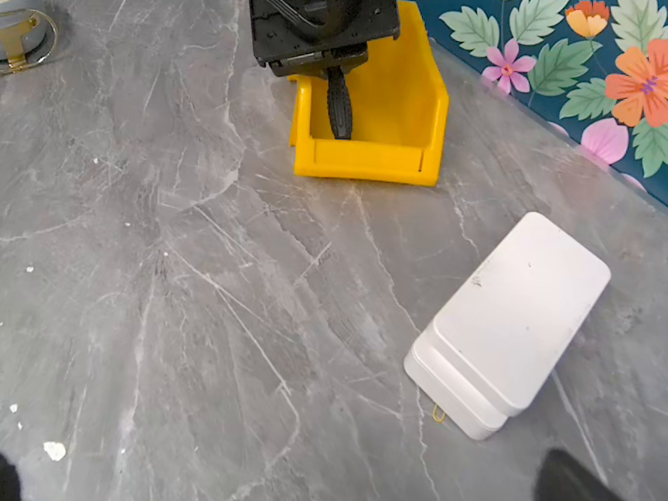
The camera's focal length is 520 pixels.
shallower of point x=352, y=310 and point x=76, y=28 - point x=352, y=310
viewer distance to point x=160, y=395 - 326 millimetres
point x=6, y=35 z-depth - 414 millimetres
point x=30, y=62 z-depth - 448 millimetres
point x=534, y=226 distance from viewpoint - 398 millimetres
